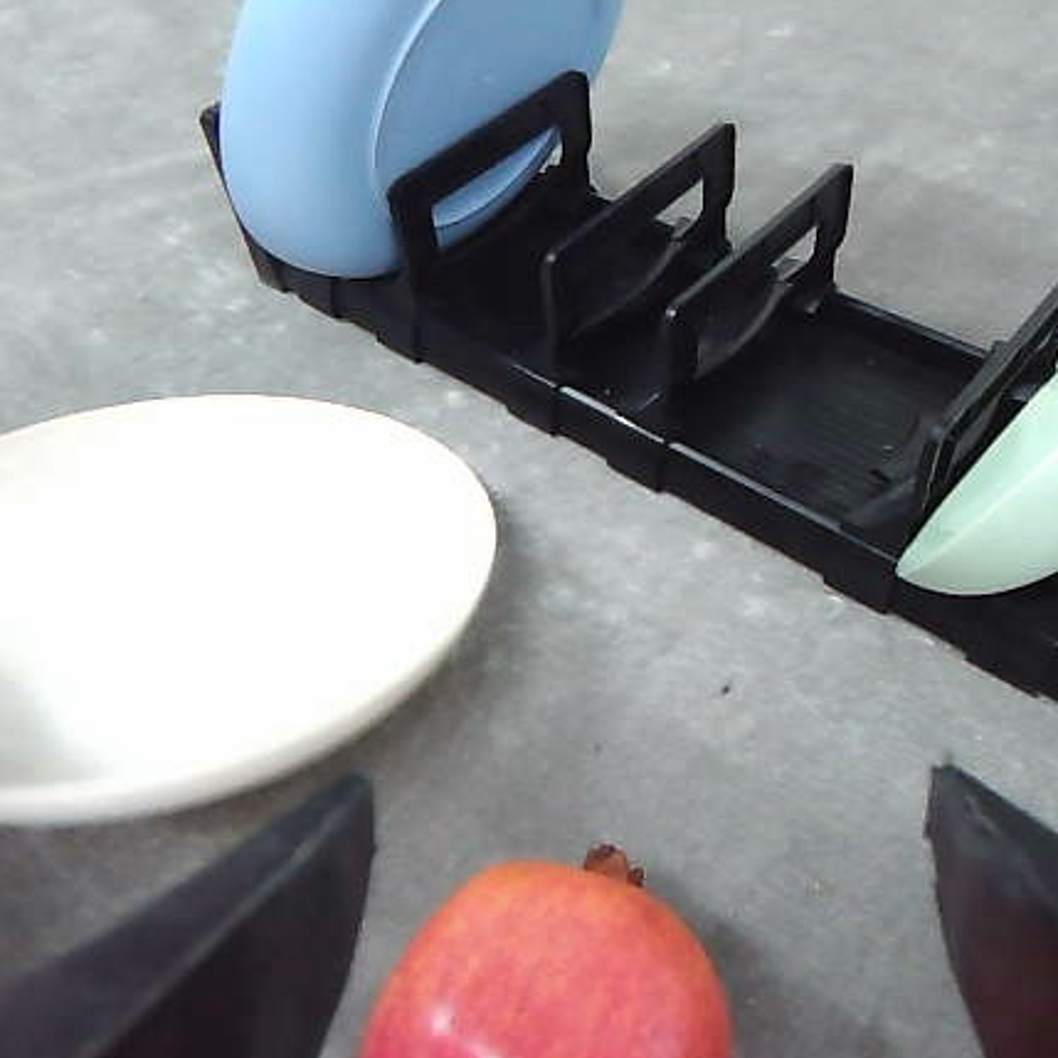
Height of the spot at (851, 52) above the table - 0 centimetres
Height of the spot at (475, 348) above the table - 2 centimetres
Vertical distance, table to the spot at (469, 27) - 12 centimetres
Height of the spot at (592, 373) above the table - 2 centimetres
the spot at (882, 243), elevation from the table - 0 centimetres
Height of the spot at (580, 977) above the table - 7 centimetres
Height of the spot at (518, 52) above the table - 10 centimetres
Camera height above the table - 29 centimetres
